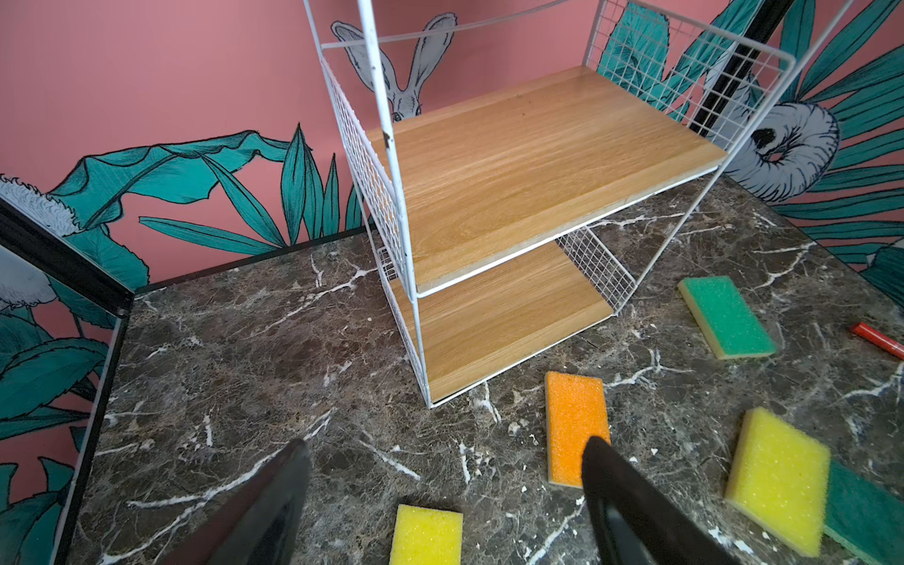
In pixel coordinates, is x of the orange sponge near 576,401 minus x of the yellow rectangular foam sponge near 428,530 negative or positive?
(A) positive
(B) negative
A
A vertical partition drawn in the image halfway between the yellow rectangular foam sponge near 428,530 and the orange sponge near 576,401 splits the picture in two. Which part holds the orange sponge near 576,401: right or left?
(A) right
(B) left
A
If this photo were turned upside down, which would then appear higher in it: the orange sponge near 576,401 or the yellow rectangular foam sponge near 428,530?
(A) the orange sponge
(B) the yellow rectangular foam sponge
B
